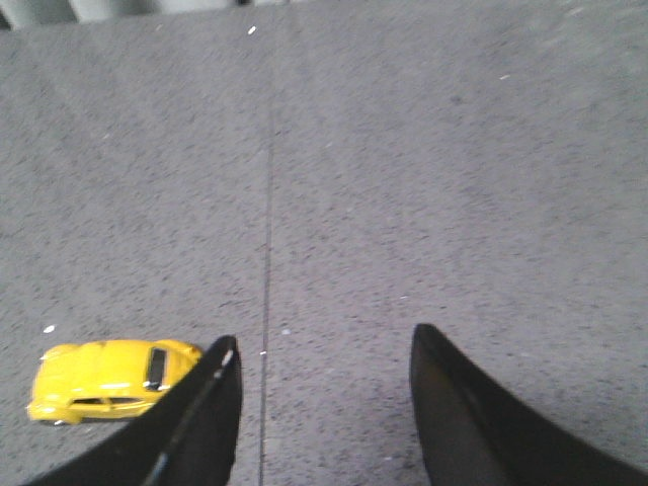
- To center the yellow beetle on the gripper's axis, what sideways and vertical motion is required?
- Shift 13.1 cm to the left and 11.3 cm down.
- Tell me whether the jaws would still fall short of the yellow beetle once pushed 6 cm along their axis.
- yep
